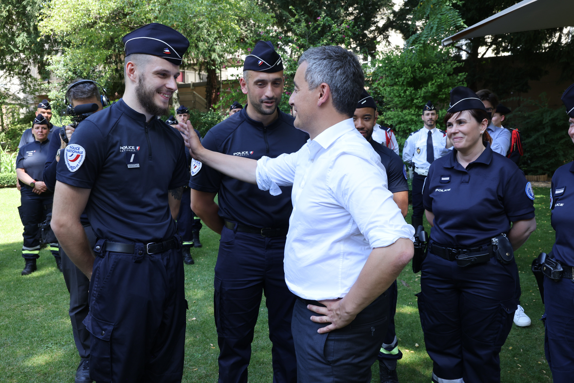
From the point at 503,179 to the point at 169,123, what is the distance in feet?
13.2

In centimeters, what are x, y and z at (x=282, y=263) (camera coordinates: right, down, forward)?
(-3, 50, 282)

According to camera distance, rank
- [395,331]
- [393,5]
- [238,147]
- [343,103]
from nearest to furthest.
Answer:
1. [343,103]
2. [238,147]
3. [395,331]
4. [393,5]

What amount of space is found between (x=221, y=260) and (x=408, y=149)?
20.2 ft

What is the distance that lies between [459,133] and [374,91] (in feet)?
38.2

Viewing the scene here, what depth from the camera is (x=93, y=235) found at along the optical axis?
3.22 metres

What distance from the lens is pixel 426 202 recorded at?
3.50 meters

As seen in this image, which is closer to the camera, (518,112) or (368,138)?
(368,138)

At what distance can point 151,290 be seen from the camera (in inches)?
92.1

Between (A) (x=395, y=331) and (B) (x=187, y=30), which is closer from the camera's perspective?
(A) (x=395, y=331)

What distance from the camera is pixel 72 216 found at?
7.32 ft

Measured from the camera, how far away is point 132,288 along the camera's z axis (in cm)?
227

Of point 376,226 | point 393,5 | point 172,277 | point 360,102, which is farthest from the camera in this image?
point 393,5

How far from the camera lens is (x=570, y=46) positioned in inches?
542

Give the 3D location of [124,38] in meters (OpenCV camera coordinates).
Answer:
(-0.96, -0.91, 2.42)

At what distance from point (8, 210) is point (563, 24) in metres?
12.3

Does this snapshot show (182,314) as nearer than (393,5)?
Yes

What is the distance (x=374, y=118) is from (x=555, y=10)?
2368mm

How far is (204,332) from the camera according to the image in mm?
4387

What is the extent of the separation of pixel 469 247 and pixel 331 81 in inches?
69.9

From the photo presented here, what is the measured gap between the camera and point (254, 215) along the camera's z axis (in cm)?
283

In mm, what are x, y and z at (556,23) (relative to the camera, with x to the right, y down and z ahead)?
(3195, -1992, 4828)

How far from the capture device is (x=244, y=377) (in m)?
2.88
